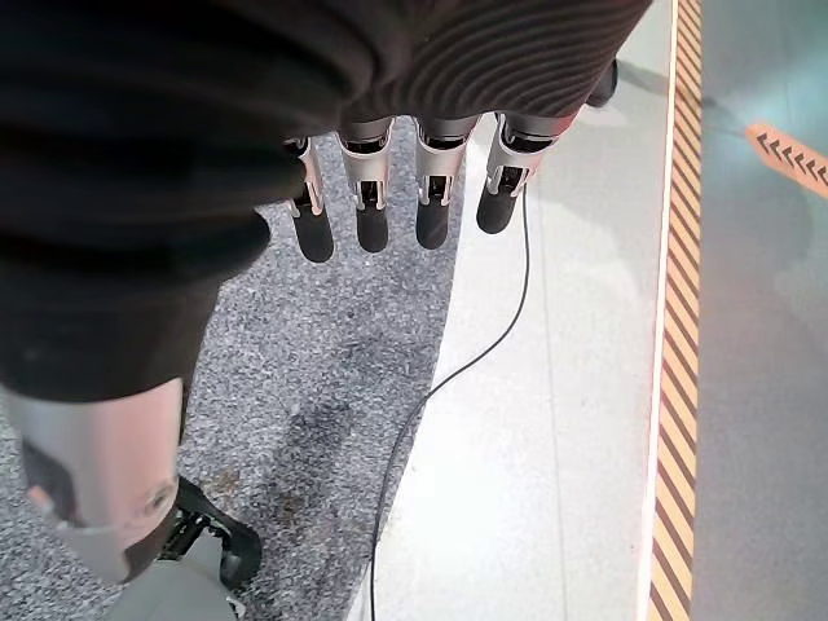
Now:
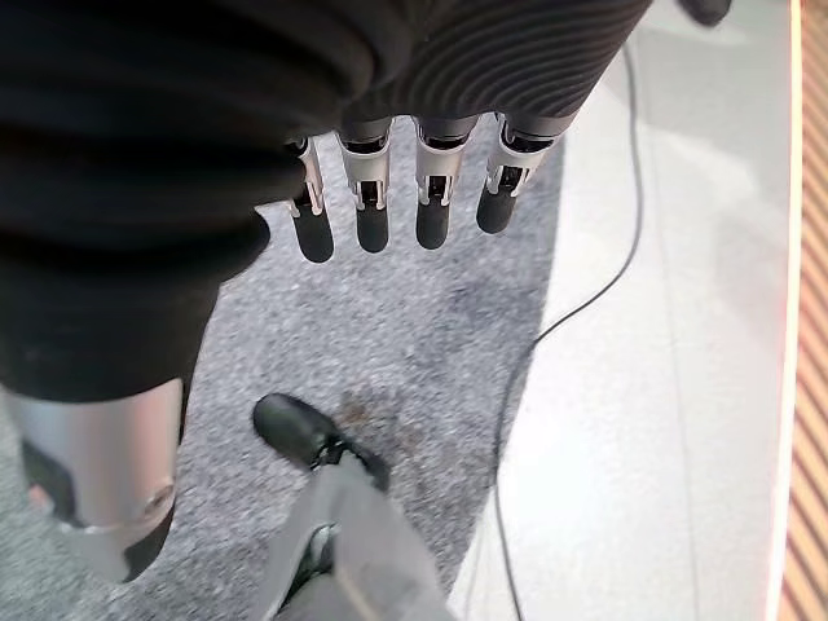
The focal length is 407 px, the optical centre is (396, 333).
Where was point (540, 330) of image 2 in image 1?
[430, 386]
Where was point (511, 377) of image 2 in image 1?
[399, 435]
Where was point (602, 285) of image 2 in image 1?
[490, 343]
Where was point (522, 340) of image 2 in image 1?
[411, 397]
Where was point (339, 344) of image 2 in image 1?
[215, 404]
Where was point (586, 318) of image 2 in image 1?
[474, 376]
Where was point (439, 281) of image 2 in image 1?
[332, 335]
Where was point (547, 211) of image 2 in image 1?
[443, 269]
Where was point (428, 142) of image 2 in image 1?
on the gripper
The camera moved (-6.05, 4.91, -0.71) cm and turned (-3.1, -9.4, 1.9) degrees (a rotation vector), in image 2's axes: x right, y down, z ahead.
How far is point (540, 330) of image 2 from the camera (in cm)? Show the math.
Match in image 1: (430, 386)
Lens distortion: small
Corrected for the turn = (430, 386) rotated by (3.1, 9.4, -1.9) degrees = (500, 363)
Disparity in x = 500 - 540 = -40 px
Pixels from centre = 500 - 396 = 104 px
Depth = (focal length * move right - pixels from centre * move ahead) / disparity = (407 * (-6.05) - 104 * (-0.71)) / (-40) = (-2462.35 - (-73.84)) / (-40) = -2388.51 / (-40) = 59.7 cm
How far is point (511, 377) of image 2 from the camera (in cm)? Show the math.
Match in image 1: (399, 435)
Lens distortion: small
Corrected for the turn = (399, 435) rotated by (3.1, 9.4, -1.9) degrees = (469, 412)
Disparity in x = 469 - 511 = -42 px
Pixels from centre = 469 - 396 = 73 px
Depth = (focal length * move right - pixels from centre * move ahead) / disparity = (407 * (-6.05) - 73 * (-0.71)) / (-42) = (-2462.35 - (-51.83)) / (-42) = -2410.52 / (-42) = 57.4 cm
